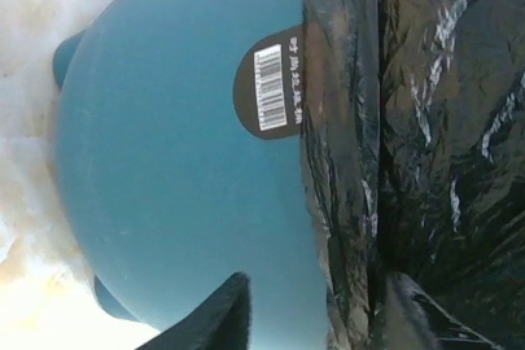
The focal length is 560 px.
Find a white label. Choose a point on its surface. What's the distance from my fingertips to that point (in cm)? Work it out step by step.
Where the fingertips would meet: pixel (317, 287), depth ~ 14.9 cm
White label: pixel (268, 57), depth ~ 14.6 cm
Forward = object depth - fingertip depth = 14.6 - 14.9 = -0.3 cm
Right of the fingertips ~ -1.3 cm
Down from the fingertips ~ -6.0 cm
Total distance = sqrt(forward**2 + right**2 + down**2) = sqrt((-0.3)**2 + (-1.3)**2 + (-6.0)**2) = 6.1 cm
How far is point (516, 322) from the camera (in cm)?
13.3
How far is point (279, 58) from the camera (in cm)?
14.4
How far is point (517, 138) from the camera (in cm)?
12.1
